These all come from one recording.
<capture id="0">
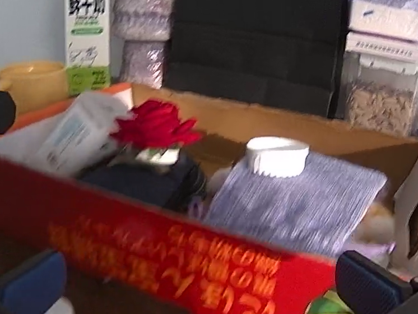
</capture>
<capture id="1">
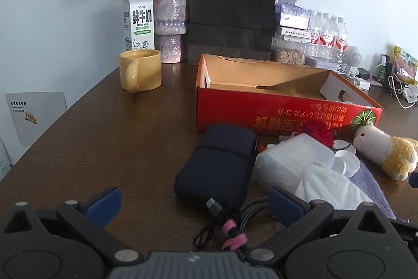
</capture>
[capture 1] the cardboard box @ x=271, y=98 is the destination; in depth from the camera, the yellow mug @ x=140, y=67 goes closer
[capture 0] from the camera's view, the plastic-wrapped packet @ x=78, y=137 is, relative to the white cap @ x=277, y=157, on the left.
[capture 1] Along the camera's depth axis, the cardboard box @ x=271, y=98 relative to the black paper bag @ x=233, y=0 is closer.
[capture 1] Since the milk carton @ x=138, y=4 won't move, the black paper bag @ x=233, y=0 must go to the left in the image to meet it.
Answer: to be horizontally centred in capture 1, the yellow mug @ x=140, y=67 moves right.
